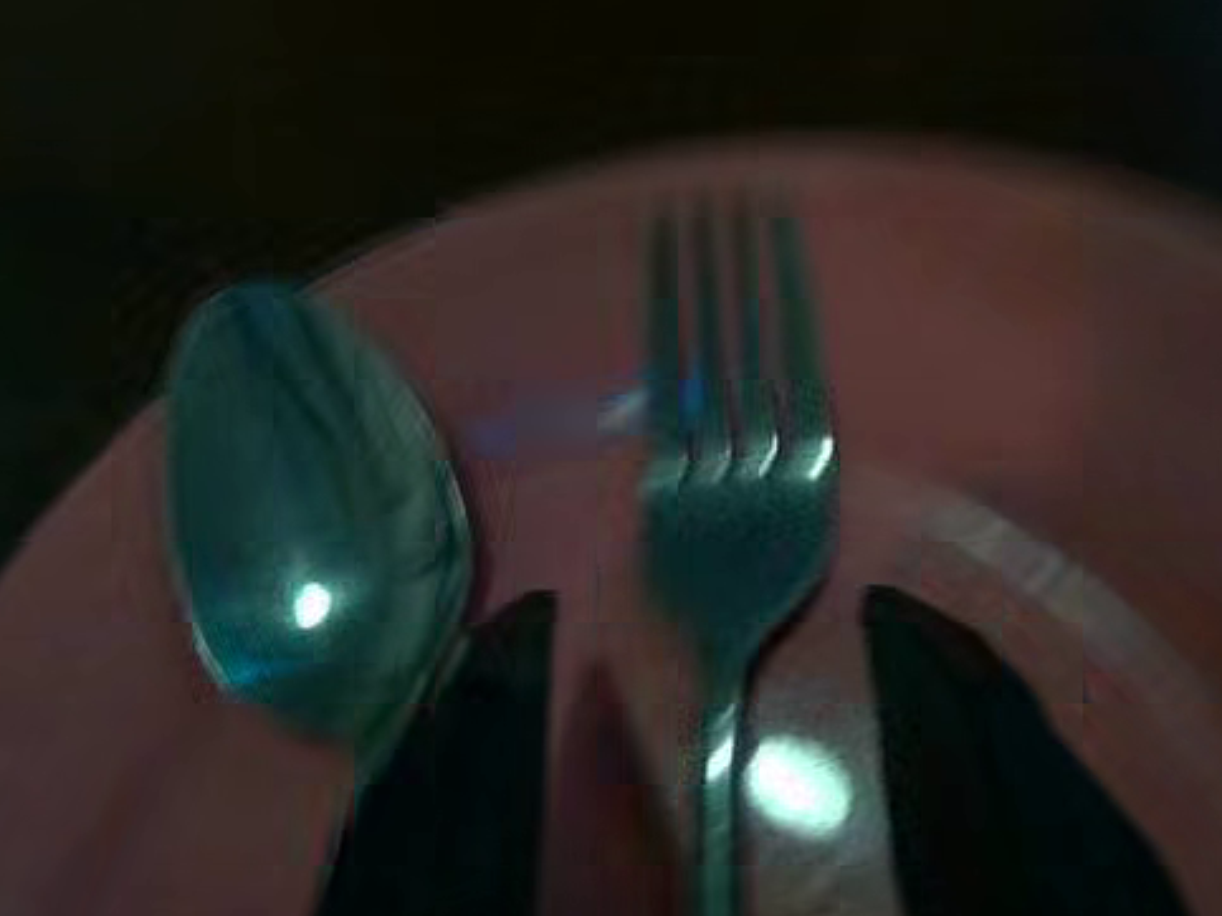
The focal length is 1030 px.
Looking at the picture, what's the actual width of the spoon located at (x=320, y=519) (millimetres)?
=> 36
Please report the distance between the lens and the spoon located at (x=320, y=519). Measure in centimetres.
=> 12.2
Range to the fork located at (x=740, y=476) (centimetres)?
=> 12.2
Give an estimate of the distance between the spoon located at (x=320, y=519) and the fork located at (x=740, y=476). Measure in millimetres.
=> 50
